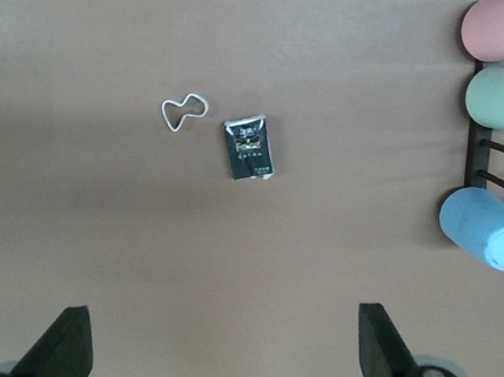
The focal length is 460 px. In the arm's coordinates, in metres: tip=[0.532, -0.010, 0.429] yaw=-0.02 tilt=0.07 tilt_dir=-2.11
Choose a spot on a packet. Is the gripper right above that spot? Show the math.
Packet: at (253, 149)
Spot straight below the gripper: (254, 138)
Offset right in the image ~ -0.002 m
Offset up in the image ~ -0.014 m
Image right, in the arm's axes = (cos(yaw), sin(yaw)) = (cos(-0.02), sin(-0.02)) = (1.000, -0.020)
Image up, in the arm's axes = (-sin(yaw), cos(yaw)) = (0.020, 1.000)
Move = offset right * image right + offset up * image up = -0.002 * (1.000, -0.020) + (-0.014) * (0.020, 1.000) = (-0.002, -0.014) m
Goal = tip + move = (0.532, -0.010) + (-0.002, -0.014) = (0.530, -0.024) m
Distance to move = sqrt((-0.002)**2 + (-0.014)**2) = 0.014 m
Lined up (within 0.02 m)? 0.014 < 0.02, so yes
